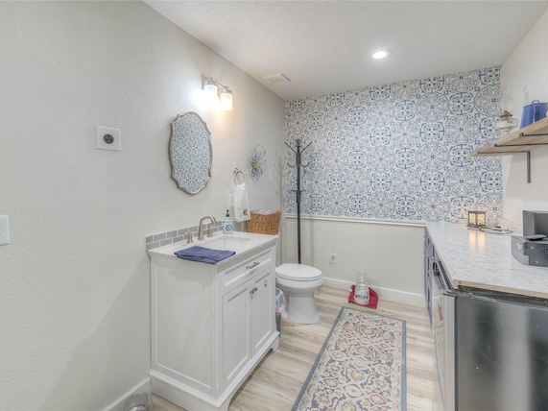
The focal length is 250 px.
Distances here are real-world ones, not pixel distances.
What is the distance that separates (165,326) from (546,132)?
233 centimetres

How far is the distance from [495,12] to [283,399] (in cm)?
280

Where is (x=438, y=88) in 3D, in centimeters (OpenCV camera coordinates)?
(169, -120, 258)

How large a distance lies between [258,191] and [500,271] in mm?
2086

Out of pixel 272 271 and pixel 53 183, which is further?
pixel 272 271

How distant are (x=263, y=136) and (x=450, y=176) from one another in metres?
2.00

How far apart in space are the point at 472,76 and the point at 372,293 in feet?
7.92

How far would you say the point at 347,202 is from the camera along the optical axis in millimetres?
3030

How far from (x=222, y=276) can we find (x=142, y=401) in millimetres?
846

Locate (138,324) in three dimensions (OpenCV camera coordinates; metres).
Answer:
(-0.83, 0.72, 1.55)

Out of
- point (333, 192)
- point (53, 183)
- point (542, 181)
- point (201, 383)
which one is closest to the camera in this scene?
point (53, 183)

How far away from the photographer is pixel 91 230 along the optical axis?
1.32 m

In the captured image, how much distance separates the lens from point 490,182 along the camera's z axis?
2.41 meters

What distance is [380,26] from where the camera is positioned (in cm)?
177

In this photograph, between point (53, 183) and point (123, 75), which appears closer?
point (53, 183)

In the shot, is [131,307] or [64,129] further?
[131,307]

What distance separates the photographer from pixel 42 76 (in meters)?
1.13

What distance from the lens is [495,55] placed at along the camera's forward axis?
2158 mm

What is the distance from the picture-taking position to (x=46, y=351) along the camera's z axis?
1.16 metres

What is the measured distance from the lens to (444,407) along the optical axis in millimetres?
1114

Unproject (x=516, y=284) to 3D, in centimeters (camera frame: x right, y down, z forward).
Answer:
(95, 31, 98)

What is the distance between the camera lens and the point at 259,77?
2.61 meters

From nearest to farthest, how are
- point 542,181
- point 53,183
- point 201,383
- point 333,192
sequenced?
1. point 53,183
2. point 201,383
3. point 542,181
4. point 333,192
